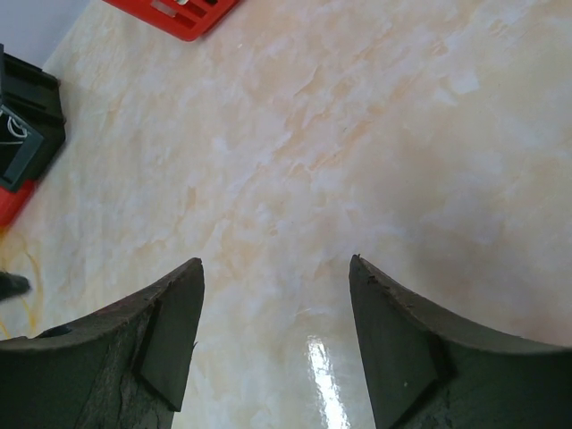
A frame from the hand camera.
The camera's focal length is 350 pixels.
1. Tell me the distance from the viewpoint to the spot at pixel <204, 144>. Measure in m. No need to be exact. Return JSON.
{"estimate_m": 0.31}
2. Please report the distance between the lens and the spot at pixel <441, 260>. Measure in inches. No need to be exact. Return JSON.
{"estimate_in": 7}
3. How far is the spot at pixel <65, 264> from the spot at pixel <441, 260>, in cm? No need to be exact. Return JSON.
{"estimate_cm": 44}
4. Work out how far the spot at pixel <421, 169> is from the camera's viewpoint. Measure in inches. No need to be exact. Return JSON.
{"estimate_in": 7}
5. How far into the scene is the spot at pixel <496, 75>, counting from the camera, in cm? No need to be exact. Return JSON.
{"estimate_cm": 18}
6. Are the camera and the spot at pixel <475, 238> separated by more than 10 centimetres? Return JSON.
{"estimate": true}
